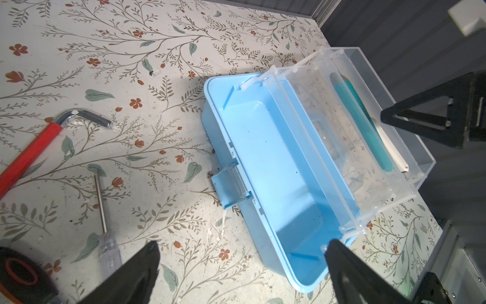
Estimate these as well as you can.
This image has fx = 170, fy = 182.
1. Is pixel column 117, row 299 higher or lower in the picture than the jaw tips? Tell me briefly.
In the picture, pixel column 117, row 299 appears lower than the jaw tips.
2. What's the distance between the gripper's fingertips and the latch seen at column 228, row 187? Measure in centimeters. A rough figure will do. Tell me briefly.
Approximately 14 cm.
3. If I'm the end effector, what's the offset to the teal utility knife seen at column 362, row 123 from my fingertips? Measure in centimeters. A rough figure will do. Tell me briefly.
Looks like 18 cm right, 1 cm up and 18 cm forward.
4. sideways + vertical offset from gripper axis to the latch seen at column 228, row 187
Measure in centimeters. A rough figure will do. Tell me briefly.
Go 2 cm left and 5 cm down.
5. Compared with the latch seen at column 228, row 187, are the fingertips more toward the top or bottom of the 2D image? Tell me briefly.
The fingertips are closer to the bottom edge than the latch seen at column 228, row 187.
